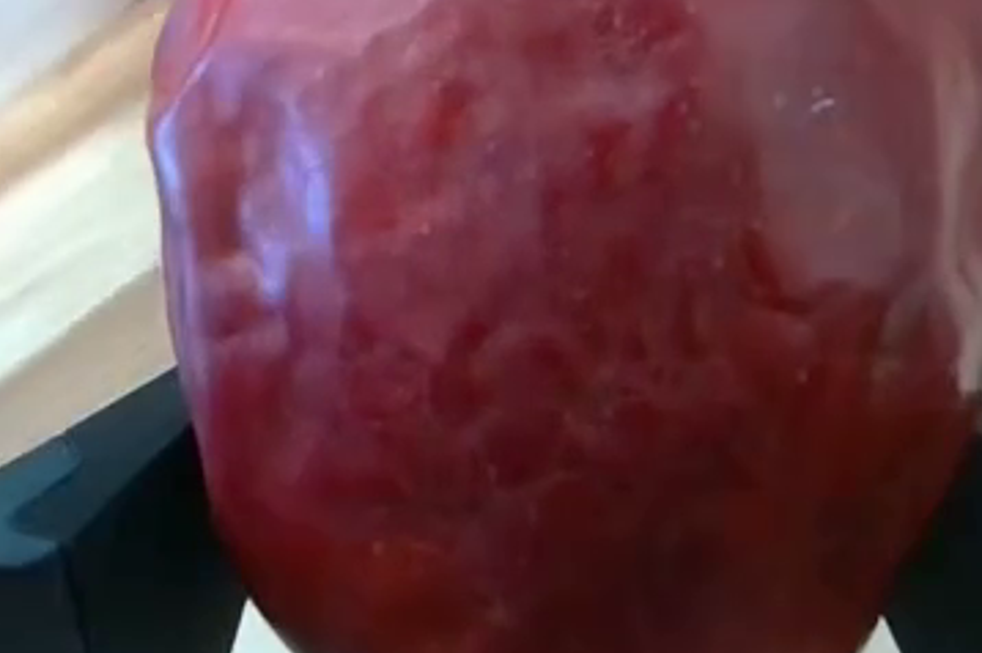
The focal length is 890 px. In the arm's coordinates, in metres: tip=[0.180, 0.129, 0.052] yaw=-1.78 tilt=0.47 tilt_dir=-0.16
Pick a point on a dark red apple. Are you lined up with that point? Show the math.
Dark red apple: pixel (585, 229)
Going straight down, the gripper lands at: (550, 364)
Offset right in the picture ~ -0.001 m
Offset up in the picture ~ 0.011 m
Picture right, in the arm's axes = (cos(yaw), sin(yaw)) = (cos(-1.78), sin(-1.78)) = (-0.208, -0.978)
Picture up, in the arm's axes = (-sin(yaw), cos(yaw)) = (0.978, -0.208)
Move = offset right * picture right + offset up * picture up = -0.001 * (-0.208, -0.978) + 0.011 * (0.978, -0.208) = (0.011, -0.001) m
Goal = tip + move = (0.180, 0.129) + (0.011, -0.001) = (0.191, 0.128) m
Distance to move = sqrt(0.011**2 + (-0.001)**2) = 0.011 m
Lined up (within 0.02 m)? 0.011 < 0.02, so yes
